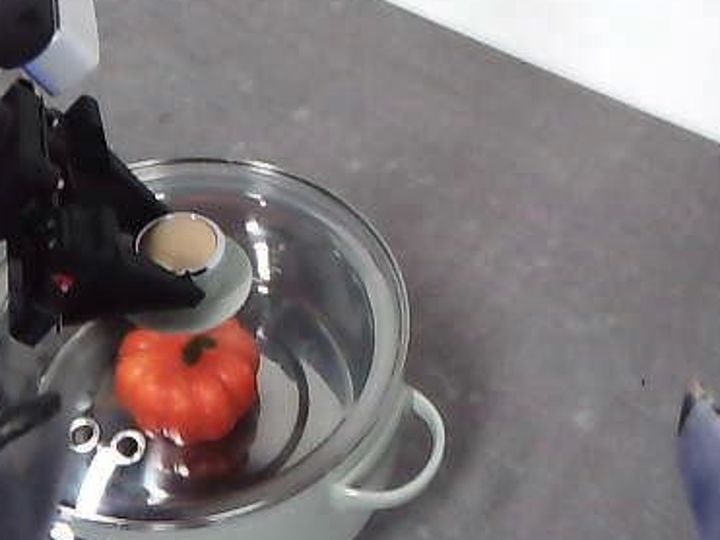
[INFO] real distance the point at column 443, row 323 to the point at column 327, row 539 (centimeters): 22.0
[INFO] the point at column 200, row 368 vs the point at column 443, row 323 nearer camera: point at column 200, row 368
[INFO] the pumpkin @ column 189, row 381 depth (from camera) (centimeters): 47.7
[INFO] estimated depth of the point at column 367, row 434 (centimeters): 43.8
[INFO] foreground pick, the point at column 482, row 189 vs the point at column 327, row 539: point at column 327, row 539
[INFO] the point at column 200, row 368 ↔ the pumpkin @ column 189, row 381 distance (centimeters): 1.0
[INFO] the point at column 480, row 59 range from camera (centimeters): 85.0
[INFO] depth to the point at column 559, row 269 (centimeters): 68.3
